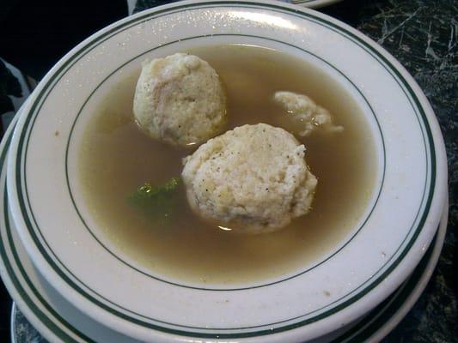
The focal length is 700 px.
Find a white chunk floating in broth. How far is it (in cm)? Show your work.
Pixel: (306, 113)
Opposite edges: (275, 93), (341, 131)
Span in pixels = √((341 − 275)² + (131 − 93)²) = 76 px
Physical span ≈ 4.0 cm
Depth = focal length × physical span / span in pixels = 700 × 4.0 / 76 = 36.8 cm
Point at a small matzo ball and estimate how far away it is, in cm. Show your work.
Pixel: (180, 99)
Opposite edges: (141, 73), (222, 129)
Span in pixels = √((222 − 141)² + (129 − 73)²) = 98 px
Physical span ≈ 4.9 cm
Depth = focal length × physical span / span in pixels = 700 × 4.9 / 98 = 35.0 cm
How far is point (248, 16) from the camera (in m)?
0.388
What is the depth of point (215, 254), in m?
0.316
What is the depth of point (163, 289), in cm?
28.6
